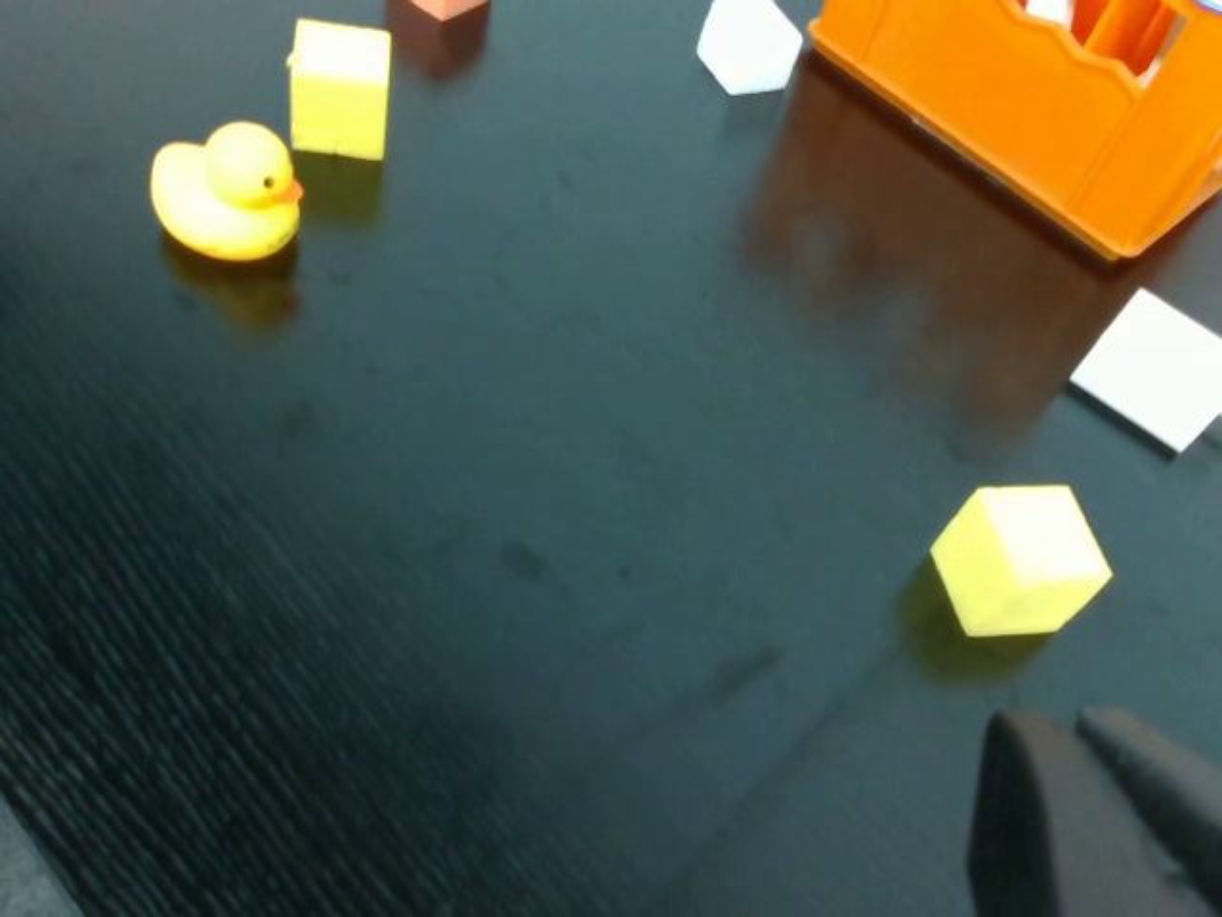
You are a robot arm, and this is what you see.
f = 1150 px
Can you estimate how wide the yellow cube actually is in centimetres? Answer in a sentence.
Answer:
A gripper closing on the yellow cube needs an opening of about 5.0 cm.
Is the yellow rubber duck's width under 9.7 cm? (yes/no)
Answer:
Yes
Please give distance of the yellow cube at (1016, 554) from the yellow rubber duck at (226, 188). Report lengths in centimetres. Answer in a sentence.
Answer:
Taking depth into account, the yellow cube and the yellow rubber duck are 28.5 cm apart.
Looking at this photo, what's the depth of the yellow cube in centimetres? Answer in a sentence.
Answer:
The distance from the camera to the yellow cube is 36.2 cm.
